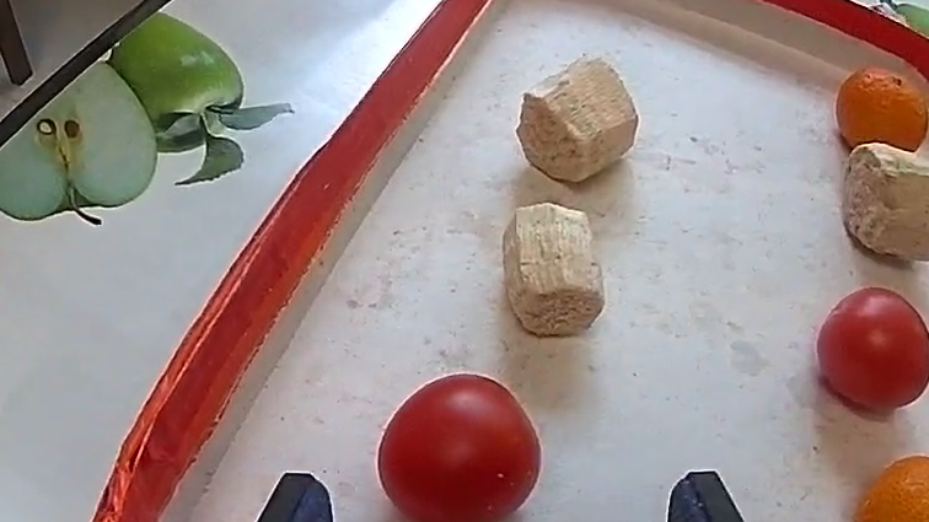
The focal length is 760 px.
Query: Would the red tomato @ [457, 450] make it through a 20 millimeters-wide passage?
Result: no
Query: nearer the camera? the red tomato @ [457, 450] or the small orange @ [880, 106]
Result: red tomato
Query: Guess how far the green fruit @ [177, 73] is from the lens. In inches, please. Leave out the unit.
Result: 8.8
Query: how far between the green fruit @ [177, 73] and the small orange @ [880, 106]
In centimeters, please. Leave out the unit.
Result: 24.1
